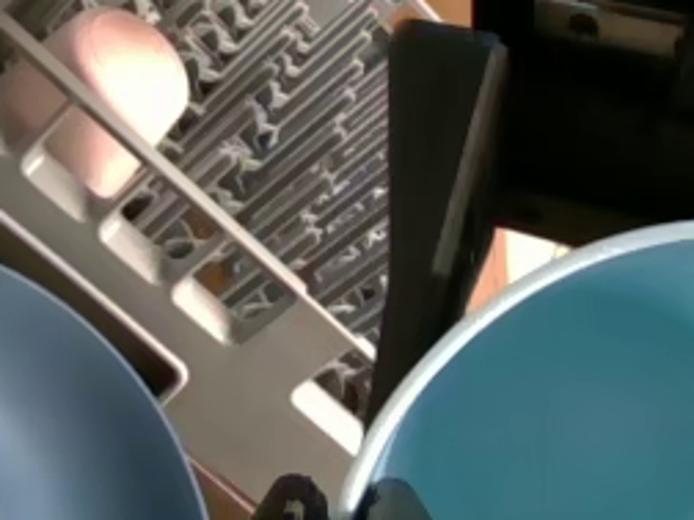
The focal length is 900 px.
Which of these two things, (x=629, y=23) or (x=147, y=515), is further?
(x=147, y=515)

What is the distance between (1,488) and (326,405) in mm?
141

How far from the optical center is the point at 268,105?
0.635 metres

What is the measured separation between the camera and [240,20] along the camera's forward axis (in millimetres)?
665

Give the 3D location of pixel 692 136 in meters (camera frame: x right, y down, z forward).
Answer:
(0.062, -0.022, 0.160)

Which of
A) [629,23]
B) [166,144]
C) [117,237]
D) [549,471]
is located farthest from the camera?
[166,144]

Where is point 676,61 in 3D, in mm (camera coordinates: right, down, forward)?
(58, -35, 158)

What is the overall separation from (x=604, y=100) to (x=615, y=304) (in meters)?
0.066

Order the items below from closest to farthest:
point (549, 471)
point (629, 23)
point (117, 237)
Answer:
point (549, 471)
point (629, 23)
point (117, 237)

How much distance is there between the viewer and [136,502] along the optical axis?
33.4 centimetres

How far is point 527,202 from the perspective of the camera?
7.26 inches

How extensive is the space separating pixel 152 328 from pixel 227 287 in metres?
0.036

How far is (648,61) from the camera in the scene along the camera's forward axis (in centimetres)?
16.3

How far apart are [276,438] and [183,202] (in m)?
0.121

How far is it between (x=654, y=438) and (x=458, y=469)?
0.089 feet

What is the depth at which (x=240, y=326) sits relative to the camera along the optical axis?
0.381 meters

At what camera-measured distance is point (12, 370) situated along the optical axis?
1.077ft

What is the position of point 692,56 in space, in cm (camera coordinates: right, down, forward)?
(6.1, -3.6, 15.6)

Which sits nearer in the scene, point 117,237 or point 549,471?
point 549,471

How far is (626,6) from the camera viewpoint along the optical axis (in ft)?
0.533

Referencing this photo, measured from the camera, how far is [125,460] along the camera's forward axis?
1.103 feet

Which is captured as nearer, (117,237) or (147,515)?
(147,515)

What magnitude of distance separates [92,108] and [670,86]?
9.00 inches
